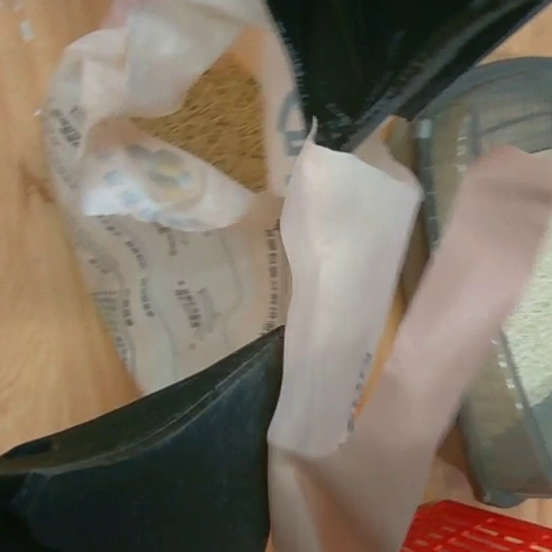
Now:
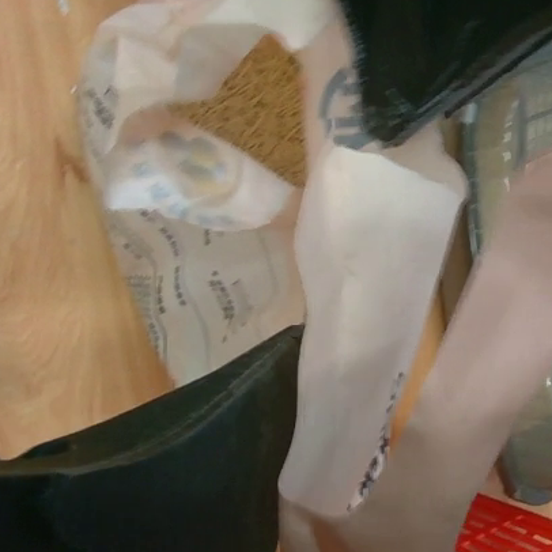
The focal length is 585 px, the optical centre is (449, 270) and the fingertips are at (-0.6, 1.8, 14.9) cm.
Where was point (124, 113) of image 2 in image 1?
[88, 125]
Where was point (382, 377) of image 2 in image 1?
[353, 353]
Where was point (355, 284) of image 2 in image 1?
[331, 266]
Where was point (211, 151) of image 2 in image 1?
[176, 162]
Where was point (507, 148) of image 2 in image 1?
[462, 161]
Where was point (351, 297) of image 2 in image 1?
[328, 277]
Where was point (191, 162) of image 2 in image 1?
[157, 172]
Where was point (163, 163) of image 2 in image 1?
[132, 171]
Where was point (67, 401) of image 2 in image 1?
[34, 419]
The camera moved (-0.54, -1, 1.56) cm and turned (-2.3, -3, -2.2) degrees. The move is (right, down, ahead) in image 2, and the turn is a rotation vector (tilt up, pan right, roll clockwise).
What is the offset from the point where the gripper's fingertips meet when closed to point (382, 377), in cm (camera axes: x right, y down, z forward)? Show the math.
Same point in image 1: (353, 353)
Lens distortion: small
With the camera's turn undone = (353, 353) rotated by (2.3, 3, 2.2) degrees = (382, 326)
Shift in y = 326 - 377 = -51 px
Pixels from centre = 326 - 270 = 56 px
Depth = (focal length × move down - pixels from centre × move ahead) / shift = (585 × (-1) - 56 × 1.56) / (-51) = (-585 - 87.36) / (-51) = -672.36 / (-51) = 13.2 cm
Right of the camera = (x - centre x) × depth / focal length = (382 - 449) × 13.2 / 585 = -1.5 cm
Down from the camera = (y - centre y) × depth / focal length = (377 - 270) × 13.2 / 585 = 2.4 cm
From the fingertips = (right, down, depth) - fingertips = (-1.5, 2.4, 13.2) - (-0.6, 1.8, 14.9) = (-0.9, 0.6, -1.7) cm
Between the fingers? yes
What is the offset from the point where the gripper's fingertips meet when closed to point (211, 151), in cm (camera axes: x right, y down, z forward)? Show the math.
Same point in image 1: (176, 162)
Lens distortion: small
With the camera's turn undone = (176, 162) rotated by (2.3, 3, 2.2) degrees = (215, 131)
Shift in y = 131 - 151 = -20 px
Pixels from centre = 131 - 270 = -139 px
Depth = (focal length × move down - pixels from centre × move ahead) / shift = (585 × (-1) - (-139) × 1.56) / (-20) = (-585 - (-216.84)) / (-20) = -368.16 / (-20) = 18.4 cm
Right of the camera = (x - centre x) × depth / focal length = (211 - 449) × 18.4 / 585 = -7.5 cm
Down from the camera = (y - centre y) × depth / focal length = (151 - 270) × 18.4 / 585 = -3.7 cm
From the fingertips = (right, down, depth) - fingertips = (-7.5, -3.7, 18.4) - (-0.6, 1.8, 14.9) = (-6.9, -5.5, 3.5) cm
Between the fingers? no
